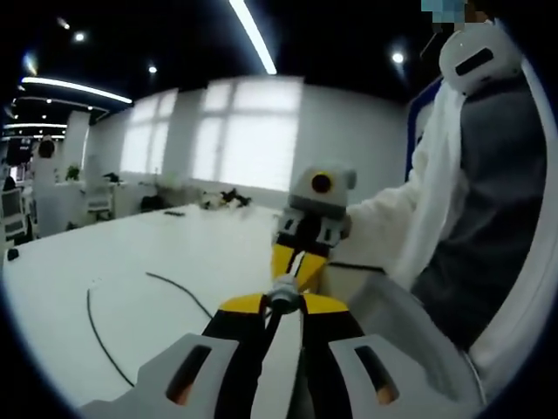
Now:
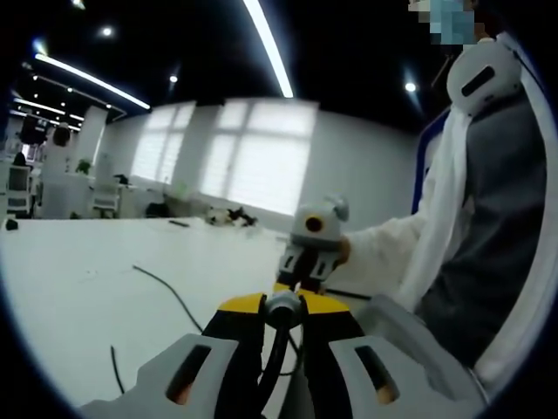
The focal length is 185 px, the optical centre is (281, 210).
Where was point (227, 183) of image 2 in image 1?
[218, 166]
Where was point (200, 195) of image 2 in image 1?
[192, 180]
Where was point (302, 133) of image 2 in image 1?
[290, 108]
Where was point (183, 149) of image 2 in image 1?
[170, 137]
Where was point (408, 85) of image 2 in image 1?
[395, 56]
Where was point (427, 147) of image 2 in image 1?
[418, 116]
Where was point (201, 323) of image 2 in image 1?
[209, 314]
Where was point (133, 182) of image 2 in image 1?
[124, 177]
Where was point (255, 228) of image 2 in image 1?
[249, 208]
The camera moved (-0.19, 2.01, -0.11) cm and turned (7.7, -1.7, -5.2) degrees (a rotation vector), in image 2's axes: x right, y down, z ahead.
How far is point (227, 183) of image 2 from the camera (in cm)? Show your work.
Match in image 1: (218, 166)
Lens distortion: small
With the camera's turn undone = (218, 166) rotated by (-7.7, 1.7, 5.2) degrees = (228, 187)
Shift in y = 187 - 183 = 4 px, too small to triangulate
Estimated depth ≈ 257.4 cm
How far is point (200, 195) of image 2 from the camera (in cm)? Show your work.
Match in image 1: (192, 180)
Lens distortion: too large to triangulate
Estimated depth ≈ 263.3 cm
